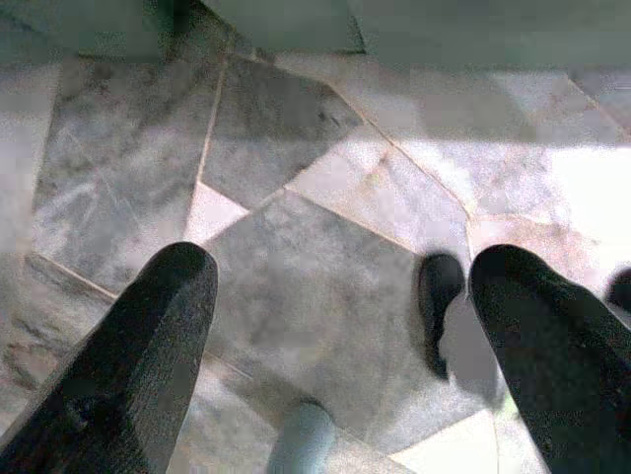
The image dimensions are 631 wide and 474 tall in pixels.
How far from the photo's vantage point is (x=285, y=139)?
649 mm

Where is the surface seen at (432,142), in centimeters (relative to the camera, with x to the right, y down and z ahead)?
(17.5, -15.0, 62.6)

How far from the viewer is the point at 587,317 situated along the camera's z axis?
6.7 cm

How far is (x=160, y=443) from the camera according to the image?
0.231 feet

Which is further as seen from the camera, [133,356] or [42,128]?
[42,128]

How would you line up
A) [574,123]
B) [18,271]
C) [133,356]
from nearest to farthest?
1. [133,356]
2. [574,123]
3. [18,271]

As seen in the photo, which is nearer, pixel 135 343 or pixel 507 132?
pixel 135 343

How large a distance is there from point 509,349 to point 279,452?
0.547 metres

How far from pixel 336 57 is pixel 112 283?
0.536m

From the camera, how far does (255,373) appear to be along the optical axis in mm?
655

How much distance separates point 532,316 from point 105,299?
74.8cm

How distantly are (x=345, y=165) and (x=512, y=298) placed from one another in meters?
0.566

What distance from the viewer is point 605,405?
61 mm

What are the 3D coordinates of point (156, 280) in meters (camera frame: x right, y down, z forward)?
(-0.032, 0.008, 0.078)

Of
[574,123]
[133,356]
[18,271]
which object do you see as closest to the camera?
[133,356]

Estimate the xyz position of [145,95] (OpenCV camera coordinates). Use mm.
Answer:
(-298, -244, 676)

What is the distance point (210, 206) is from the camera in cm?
66.6

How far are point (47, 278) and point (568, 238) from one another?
2.835ft

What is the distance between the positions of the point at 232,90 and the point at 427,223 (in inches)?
15.13

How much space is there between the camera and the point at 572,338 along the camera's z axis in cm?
6.7

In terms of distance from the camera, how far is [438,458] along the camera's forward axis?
2.067 ft

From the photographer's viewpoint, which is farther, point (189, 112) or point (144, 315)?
point (189, 112)

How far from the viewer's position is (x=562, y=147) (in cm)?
58.8
